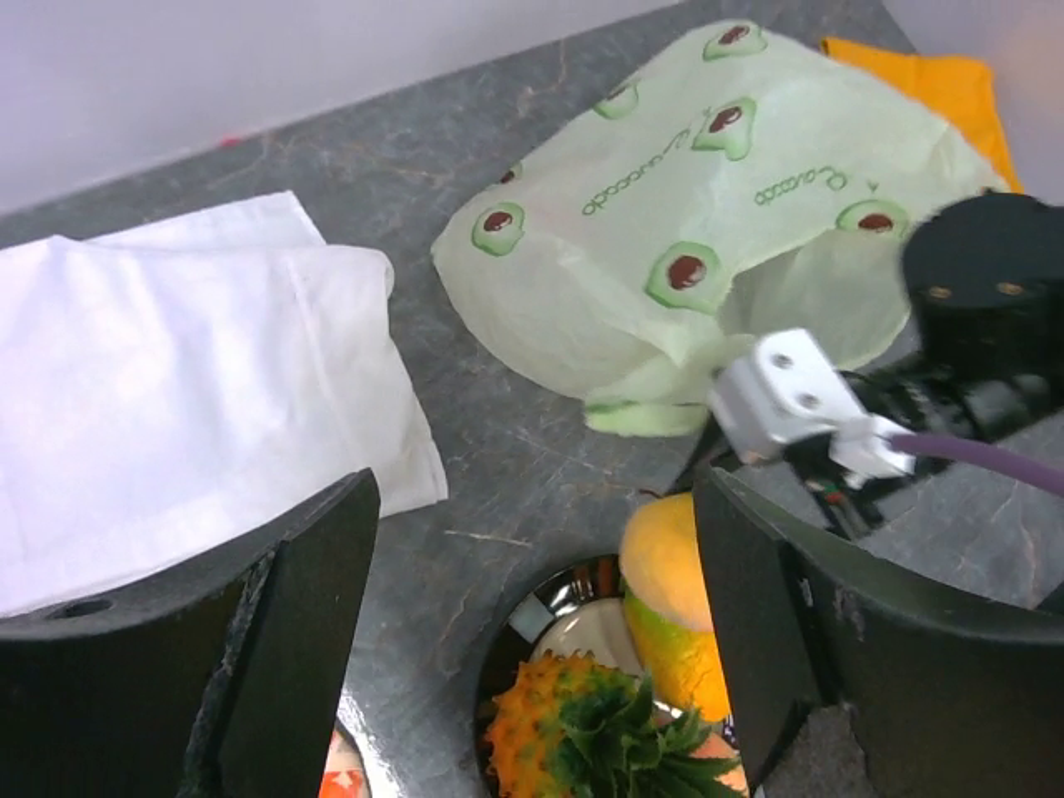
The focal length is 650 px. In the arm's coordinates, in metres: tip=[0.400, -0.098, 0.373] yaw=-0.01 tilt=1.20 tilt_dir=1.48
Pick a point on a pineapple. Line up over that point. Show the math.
Pineapple: pixel (574, 732)
Going straight down, the gripper lands at: (449, 572)
Error right in the picture ≈ 0.065 m
Error up in the picture ≈ -0.092 m
Picture right, in the arm's axes = (cos(yaw), sin(yaw)) = (cos(-0.01), sin(-0.01)) = (1.000, -0.010)
Picture up, in the arm's axes = (-sin(yaw), cos(yaw)) = (0.010, 1.000)
Move = error right × picture right + error up × picture up = 0.065 × (1.000, -0.010) + (-0.092) × (0.010, 1.000) = (0.064, -0.093) m
Goal = tip + move = (0.400, -0.098) + (0.064, -0.093) = (0.464, -0.191) m
Distance to move = √(0.064² + (-0.093)²) = 0.113 m
Lined up already (within 0.02 m)? 0.113 ≥ 0.02, so no
